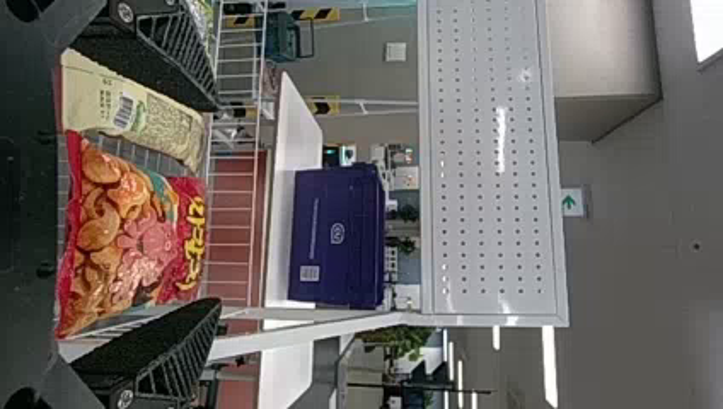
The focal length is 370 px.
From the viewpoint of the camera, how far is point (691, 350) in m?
1.902

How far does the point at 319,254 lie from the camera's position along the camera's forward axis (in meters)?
1.363

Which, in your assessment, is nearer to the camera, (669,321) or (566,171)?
(669,321)

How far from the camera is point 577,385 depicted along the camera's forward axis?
3070 millimetres

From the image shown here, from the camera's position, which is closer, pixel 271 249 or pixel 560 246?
pixel 560 246

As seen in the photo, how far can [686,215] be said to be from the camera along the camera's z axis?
1.953 m

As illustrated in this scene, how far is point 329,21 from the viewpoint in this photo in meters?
2.468

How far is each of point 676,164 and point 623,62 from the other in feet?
2.197

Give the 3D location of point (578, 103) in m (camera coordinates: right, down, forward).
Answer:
(1.305, -0.616, 2.266)

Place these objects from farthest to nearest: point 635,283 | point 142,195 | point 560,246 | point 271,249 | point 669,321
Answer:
point 635,283, point 669,321, point 271,249, point 560,246, point 142,195

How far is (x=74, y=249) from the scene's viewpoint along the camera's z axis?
30.7 cm

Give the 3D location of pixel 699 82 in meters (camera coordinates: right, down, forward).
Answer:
(1.689, -0.611, 1.866)

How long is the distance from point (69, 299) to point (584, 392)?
363.8 cm

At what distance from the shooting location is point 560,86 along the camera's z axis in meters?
2.203

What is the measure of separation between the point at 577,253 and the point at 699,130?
1428 mm

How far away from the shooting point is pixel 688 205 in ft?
6.349

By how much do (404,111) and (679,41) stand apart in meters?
1.523

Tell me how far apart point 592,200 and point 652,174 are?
71.2cm

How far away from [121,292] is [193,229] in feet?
0.427

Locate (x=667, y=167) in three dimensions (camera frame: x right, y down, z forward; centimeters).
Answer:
(171.3, -20.0, 209.0)

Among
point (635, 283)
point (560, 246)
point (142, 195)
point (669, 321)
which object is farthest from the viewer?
point (635, 283)

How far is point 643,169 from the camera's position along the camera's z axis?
2.295 m

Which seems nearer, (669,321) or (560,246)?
(560,246)
